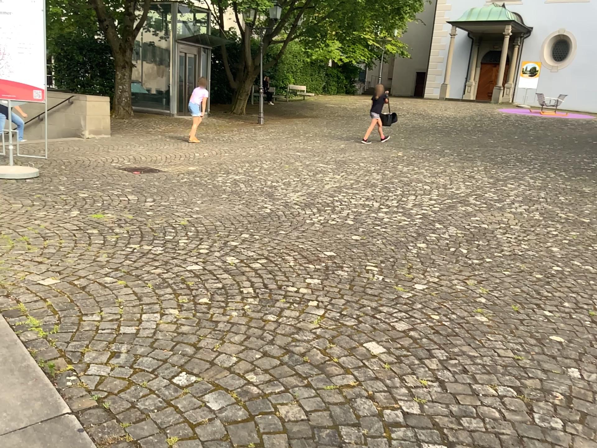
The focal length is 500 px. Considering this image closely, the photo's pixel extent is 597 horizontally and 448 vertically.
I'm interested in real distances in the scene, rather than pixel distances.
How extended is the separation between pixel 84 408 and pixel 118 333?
63 cm

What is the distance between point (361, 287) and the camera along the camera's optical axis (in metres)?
3.39

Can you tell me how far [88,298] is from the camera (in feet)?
9.27

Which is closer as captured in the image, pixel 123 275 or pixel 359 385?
pixel 359 385

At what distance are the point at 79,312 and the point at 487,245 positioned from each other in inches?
139

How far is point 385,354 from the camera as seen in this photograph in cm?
245

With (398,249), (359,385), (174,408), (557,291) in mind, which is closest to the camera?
(174,408)

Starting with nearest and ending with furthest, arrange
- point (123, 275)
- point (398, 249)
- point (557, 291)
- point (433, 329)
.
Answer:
point (433, 329), point (123, 275), point (557, 291), point (398, 249)

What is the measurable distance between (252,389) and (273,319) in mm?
718

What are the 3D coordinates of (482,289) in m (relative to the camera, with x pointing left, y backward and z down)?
(-1.34, -3.51, 0.46)

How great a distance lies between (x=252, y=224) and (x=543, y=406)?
319 centimetres

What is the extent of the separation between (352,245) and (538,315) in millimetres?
1676

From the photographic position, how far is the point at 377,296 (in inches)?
127

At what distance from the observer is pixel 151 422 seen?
178 centimetres

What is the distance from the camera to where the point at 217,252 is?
3922mm

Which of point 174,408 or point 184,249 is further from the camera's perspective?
point 184,249

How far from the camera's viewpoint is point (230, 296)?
3043 mm

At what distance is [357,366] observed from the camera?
7.60 ft

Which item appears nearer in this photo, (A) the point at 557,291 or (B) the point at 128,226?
(A) the point at 557,291

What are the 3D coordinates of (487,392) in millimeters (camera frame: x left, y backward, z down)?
(-854, -2189, 739)

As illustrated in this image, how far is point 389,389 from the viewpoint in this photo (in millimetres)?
2146

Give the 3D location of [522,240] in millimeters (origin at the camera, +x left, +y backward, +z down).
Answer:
(-2202, -4781, 155)

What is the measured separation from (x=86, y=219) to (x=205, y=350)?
9.18 feet
